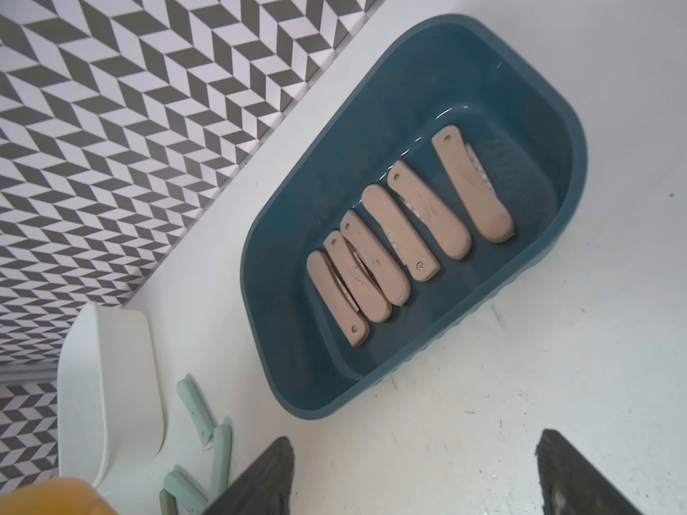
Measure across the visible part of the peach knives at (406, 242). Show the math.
Physical size ≈ 9.4 cm
Endpoints: (367, 187), (431, 277)
Size in the image = √((431 - 367)² + (277 - 187)²) = 110 px
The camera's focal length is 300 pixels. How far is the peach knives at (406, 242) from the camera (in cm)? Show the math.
Depth = focal length · physical size / size in the image = 300 · 9.4 / 110 = 25.6 cm
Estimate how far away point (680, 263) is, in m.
0.163
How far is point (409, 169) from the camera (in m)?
0.253
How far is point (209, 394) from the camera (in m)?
0.351
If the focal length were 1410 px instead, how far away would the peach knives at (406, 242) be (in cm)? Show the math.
Depth = focal length · physical size / size in the image = 1410 · 9.4 / 110 = 120.5 cm
